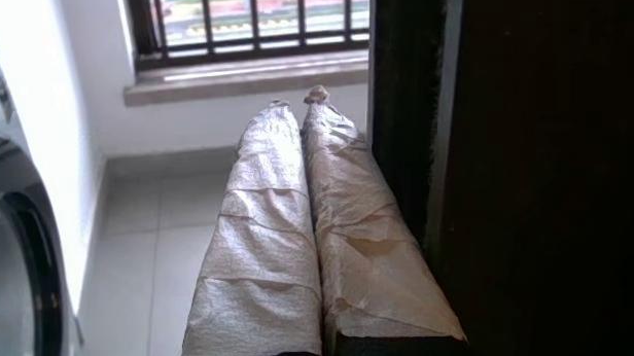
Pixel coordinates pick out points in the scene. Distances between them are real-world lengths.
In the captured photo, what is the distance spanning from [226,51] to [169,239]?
1.975 feet

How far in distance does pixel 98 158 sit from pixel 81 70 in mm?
260

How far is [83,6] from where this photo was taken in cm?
168.4

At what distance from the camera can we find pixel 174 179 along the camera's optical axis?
6.690 ft

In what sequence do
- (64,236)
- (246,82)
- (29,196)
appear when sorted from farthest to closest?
1. (246,82)
2. (64,236)
3. (29,196)

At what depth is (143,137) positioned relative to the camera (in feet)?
6.478

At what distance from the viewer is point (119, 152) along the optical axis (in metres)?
1.981

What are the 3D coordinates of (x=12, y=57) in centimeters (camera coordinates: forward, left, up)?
(119.4, 57.0, 22.6)

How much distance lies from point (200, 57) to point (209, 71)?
65mm

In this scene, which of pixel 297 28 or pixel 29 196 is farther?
pixel 297 28

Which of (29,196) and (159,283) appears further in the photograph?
(159,283)

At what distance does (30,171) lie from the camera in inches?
40.53

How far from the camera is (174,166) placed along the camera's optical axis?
80.64 inches

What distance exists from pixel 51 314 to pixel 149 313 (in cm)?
50.1

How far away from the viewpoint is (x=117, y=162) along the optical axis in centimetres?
199.3

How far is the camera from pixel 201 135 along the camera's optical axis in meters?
2.012

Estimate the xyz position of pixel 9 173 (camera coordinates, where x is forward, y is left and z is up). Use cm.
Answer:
(93.5, 44.9, 0.6)

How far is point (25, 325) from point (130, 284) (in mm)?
651

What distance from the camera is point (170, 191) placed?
1.976 m

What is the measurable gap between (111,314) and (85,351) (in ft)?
0.420

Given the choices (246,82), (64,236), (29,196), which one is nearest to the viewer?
(29,196)

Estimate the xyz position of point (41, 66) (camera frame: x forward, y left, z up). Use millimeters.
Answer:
(1379, 592, 240)
